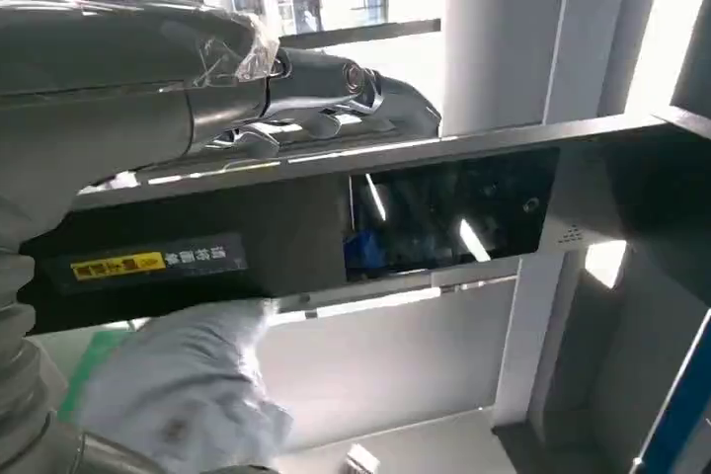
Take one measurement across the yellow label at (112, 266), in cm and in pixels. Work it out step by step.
Actual size ~ 9.7 cm
Opposite edges: (73, 272), (163, 259)
Size in pixels = sqrt((163 - 73)**2 + (272 - 259)**2) = 91 px
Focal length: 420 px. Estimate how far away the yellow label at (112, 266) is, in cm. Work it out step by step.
Distance from the camera = focal length * actual size / size in pixels = 420 * 9.7 / 91 = 44.8 cm
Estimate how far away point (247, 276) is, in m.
0.472
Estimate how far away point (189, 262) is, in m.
0.455
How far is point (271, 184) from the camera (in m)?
0.416
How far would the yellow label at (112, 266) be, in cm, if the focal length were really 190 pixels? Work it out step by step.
Distance from the camera = focal length * actual size / size in pixels = 190 * 9.7 / 91 = 20.3 cm
